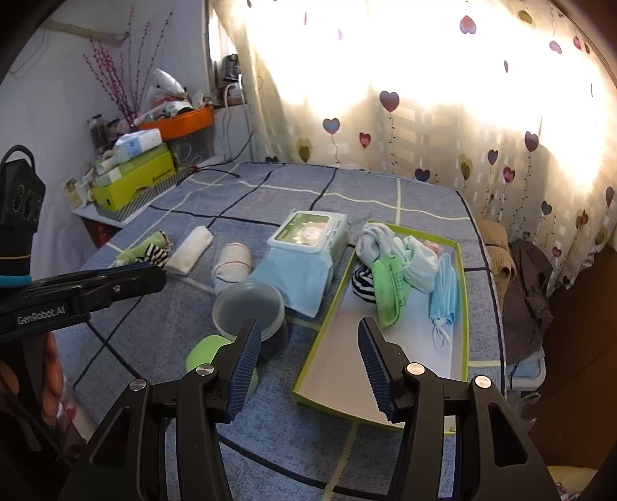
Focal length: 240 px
Depth to the blue face mask at [443, 289], please.
about 0.251 m
I want the one farther from the camera, the spot at [479, 291] or the spot at [228, 350].
the spot at [479, 291]
What is the distance between the camera and the green sock at [391, 289]?
about 0.260 m
What's the distance to the spot at [379, 247] from the camera position?
about 0.286 m
What is the depth value of the spot at [292, 111]?
about 0.581 m
please estimate depth for the spot at [507, 267]
about 0.381 m
Looking at this photo, what's the depth of the spot at [275, 272]?
about 0.254 m
